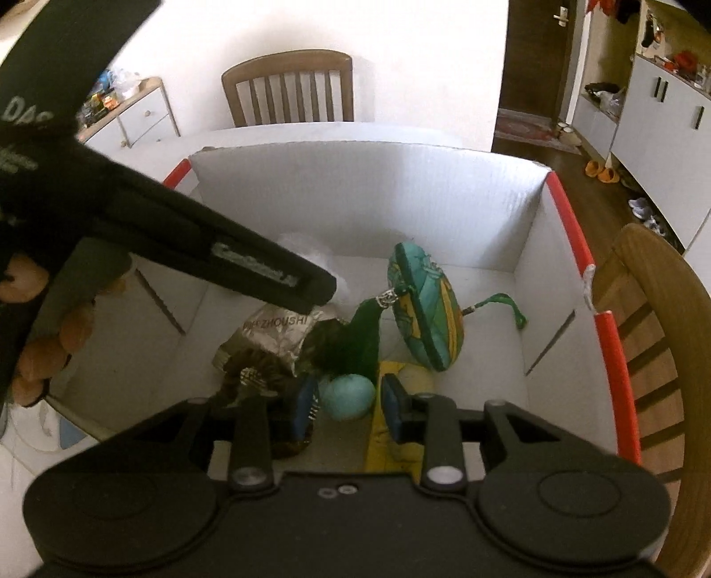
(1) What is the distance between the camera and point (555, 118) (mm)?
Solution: 2040 mm.
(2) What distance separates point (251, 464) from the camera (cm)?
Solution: 6 cm.
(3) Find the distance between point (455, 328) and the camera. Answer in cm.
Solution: 19 cm.
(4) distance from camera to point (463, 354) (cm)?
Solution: 23 cm.
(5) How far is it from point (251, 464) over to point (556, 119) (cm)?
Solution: 305 cm.
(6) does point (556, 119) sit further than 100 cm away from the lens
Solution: Yes.
